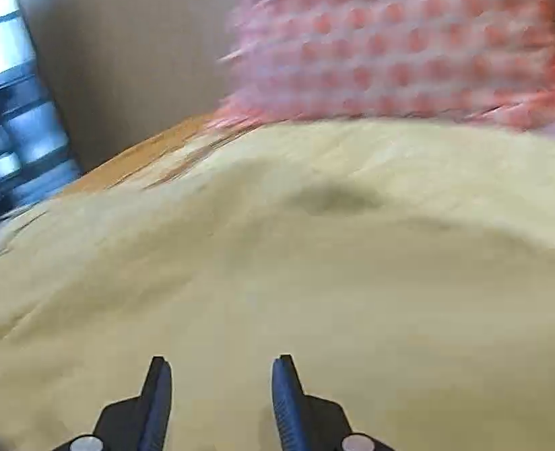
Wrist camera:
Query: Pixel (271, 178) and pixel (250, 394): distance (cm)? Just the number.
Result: 17.9
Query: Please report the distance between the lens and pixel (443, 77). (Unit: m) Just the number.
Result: 0.400
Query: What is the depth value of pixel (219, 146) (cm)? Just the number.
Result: 50.3
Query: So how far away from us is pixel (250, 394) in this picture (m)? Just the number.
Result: 0.158
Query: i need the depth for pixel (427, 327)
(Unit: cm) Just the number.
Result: 17.0
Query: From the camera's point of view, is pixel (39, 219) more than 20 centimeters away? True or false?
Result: True.
